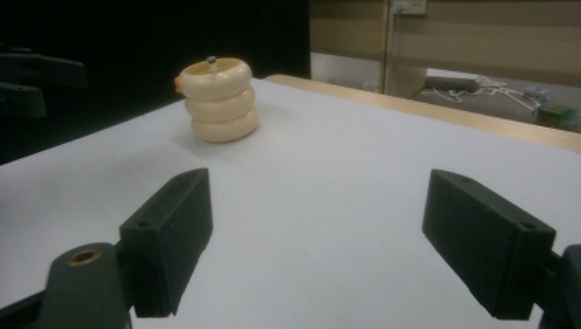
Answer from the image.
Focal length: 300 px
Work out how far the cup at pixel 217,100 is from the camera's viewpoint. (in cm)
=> 40.0 cm
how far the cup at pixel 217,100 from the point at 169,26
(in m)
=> 0.880 m
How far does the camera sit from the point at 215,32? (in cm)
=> 122.9 cm
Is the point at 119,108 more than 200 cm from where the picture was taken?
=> nope
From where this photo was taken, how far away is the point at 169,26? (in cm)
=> 109.0 cm
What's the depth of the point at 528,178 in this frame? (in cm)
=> 30.6 cm
